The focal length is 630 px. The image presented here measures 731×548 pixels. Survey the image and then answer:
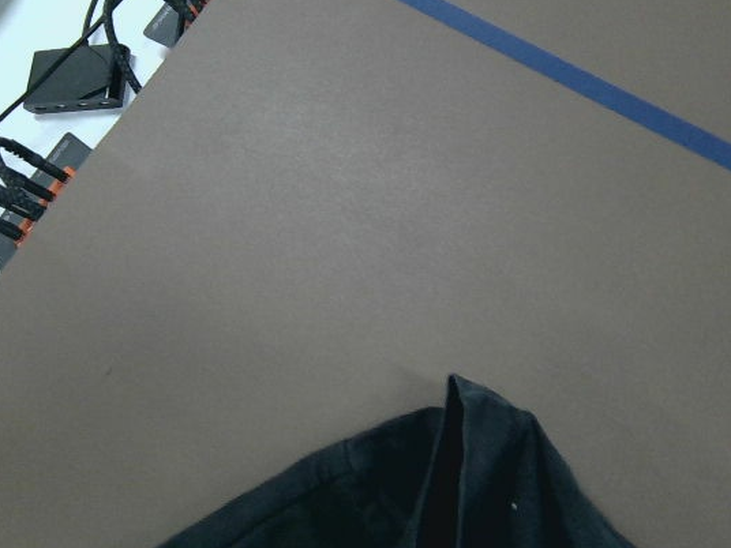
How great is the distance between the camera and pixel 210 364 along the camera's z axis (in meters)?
0.258

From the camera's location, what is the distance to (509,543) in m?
0.202

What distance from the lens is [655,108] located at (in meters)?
0.233

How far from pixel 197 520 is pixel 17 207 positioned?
0.173 m

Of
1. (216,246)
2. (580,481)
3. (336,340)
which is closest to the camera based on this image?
(580,481)

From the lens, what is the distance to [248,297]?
26.1cm

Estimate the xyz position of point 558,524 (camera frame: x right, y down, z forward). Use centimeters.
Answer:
(6.2, 8.1, 20.1)

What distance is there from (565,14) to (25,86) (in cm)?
33.9

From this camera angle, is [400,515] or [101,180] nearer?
[400,515]

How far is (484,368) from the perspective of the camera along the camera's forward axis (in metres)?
0.230

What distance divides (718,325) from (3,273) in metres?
0.300

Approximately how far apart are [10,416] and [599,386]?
245 millimetres

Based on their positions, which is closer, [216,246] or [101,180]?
[216,246]

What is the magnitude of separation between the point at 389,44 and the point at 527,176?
0.085 metres

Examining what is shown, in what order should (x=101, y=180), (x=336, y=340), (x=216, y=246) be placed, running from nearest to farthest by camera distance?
(x=336, y=340)
(x=216, y=246)
(x=101, y=180)

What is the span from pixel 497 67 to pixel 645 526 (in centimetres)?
17.9

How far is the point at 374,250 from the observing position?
25.1cm

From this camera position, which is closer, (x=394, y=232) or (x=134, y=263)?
(x=394, y=232)

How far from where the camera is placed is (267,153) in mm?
273

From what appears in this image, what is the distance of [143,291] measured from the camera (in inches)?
10.81

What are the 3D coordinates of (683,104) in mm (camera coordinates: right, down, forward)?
(118, -63, 231)

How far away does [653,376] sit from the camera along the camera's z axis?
0.214 meters

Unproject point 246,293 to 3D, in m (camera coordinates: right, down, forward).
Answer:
(-0.049, 0.008, 0.261)
